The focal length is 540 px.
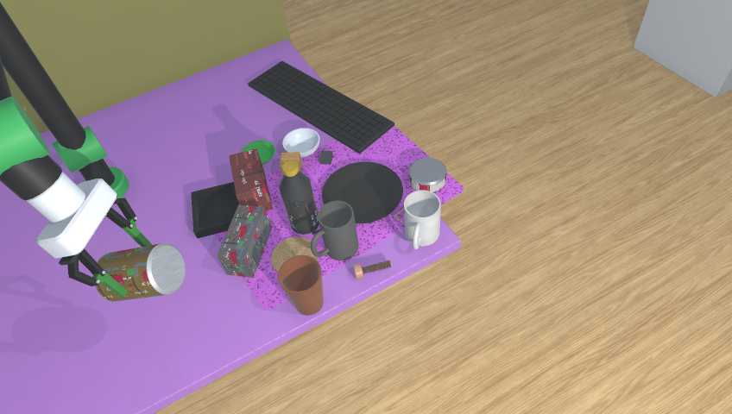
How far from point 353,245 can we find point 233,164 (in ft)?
1.144

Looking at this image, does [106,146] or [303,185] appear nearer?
[303,185]

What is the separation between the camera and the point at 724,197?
2.033 metres

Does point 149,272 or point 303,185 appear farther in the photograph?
point 303,185

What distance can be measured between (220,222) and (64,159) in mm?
357

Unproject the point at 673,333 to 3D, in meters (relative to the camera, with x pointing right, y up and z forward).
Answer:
(0.981, -0.403, 1.717)

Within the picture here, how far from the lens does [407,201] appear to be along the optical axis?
1103mm

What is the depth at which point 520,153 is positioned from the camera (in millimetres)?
2267

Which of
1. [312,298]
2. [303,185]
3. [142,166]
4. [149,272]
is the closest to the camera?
[149,272]

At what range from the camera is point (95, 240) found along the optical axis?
3.987 feet

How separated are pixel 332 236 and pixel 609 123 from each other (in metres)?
1.747

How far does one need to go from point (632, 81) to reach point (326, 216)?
6.578 feet

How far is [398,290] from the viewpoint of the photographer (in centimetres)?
189.9

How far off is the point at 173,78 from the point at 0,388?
91.1cm

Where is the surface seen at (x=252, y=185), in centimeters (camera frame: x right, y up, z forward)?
(-24.9, 4.8, 117.9)

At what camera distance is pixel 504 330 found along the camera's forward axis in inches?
69.69

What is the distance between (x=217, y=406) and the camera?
5.544ft

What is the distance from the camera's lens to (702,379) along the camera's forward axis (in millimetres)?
1620

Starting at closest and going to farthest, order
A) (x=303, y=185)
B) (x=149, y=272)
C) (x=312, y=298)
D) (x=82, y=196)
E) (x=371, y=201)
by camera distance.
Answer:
(x=82, y=196), (x=149, y=272), (x=312, y=298), (x=303, y=185), (x=371, y=201)

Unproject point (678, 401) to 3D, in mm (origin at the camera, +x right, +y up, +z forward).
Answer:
(919, -573, 1585)

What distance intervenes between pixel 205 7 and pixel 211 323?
2.904 ft

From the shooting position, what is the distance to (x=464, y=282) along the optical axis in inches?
74.68
